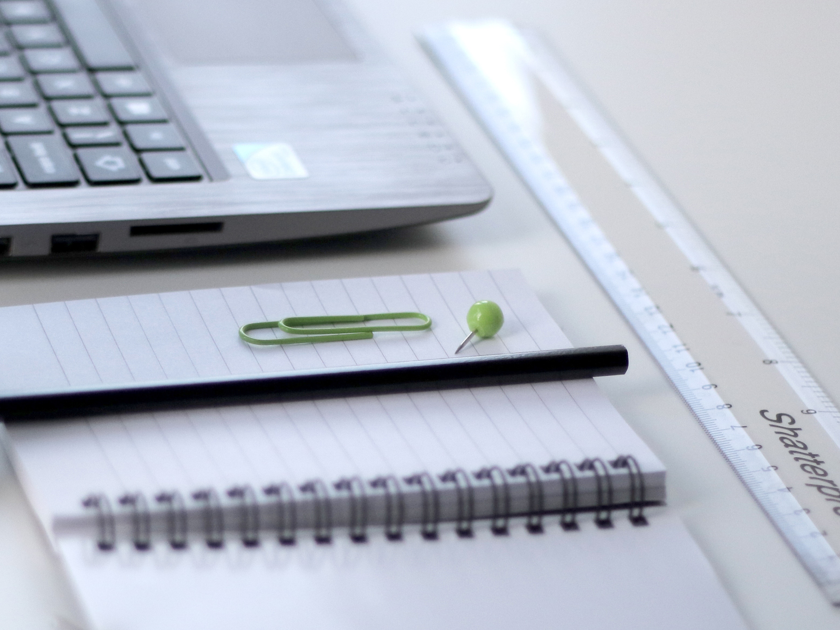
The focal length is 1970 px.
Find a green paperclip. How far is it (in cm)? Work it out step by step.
Pixel: (330, 331)
Edge pixels: (239, 335), (432, 322)
Apparent size = √((432 - 239)² + (335 - 322)²) = 193 px
Actual size ≈ 4.9 cm
Depth = focal length × actual size / apparent size = 1970 × 4.9 / 193 = 50.0 cm
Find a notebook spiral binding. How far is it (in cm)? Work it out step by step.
Pixel: (364, 500)
Edge pixels: (97, 522), (643, 486)
Apparent size = √((643 - 97)² + (522 - 486)²) = 547 px
Actual size ≈ 12.5 cm
Depth = focal length × actual size / apparent size = 1970 × 12.5 / 547 = 45.0 cm
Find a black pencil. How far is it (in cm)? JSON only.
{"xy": [298, 387], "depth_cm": 47.2}
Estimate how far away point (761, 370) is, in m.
0.531
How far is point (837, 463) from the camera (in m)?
0.499
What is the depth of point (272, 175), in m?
0.557
